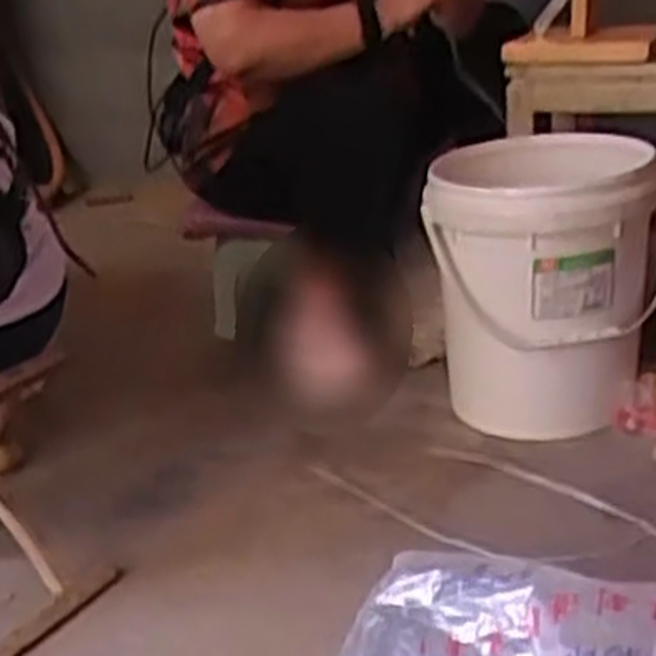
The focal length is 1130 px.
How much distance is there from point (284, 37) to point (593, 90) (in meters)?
0.426

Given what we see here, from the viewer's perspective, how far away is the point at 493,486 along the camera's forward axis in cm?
146.1

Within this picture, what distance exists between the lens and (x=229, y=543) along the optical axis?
1.358 meters

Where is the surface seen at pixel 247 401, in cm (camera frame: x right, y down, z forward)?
(-12.0, 11.1, 167.5)

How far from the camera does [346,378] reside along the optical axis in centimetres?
167.4

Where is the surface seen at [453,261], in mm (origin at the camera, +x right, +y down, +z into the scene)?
(157, -82, 1492)

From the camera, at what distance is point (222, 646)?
3.863 ft

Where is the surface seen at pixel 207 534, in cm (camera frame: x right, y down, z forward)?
(-14.9, 25.7, 137.5)

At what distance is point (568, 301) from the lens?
1.491 meters

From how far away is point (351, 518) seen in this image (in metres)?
1.403

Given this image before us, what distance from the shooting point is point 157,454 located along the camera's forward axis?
1.568m

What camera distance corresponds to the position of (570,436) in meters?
1.573

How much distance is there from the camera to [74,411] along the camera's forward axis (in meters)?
1.995

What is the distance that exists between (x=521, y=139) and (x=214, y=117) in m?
0.472
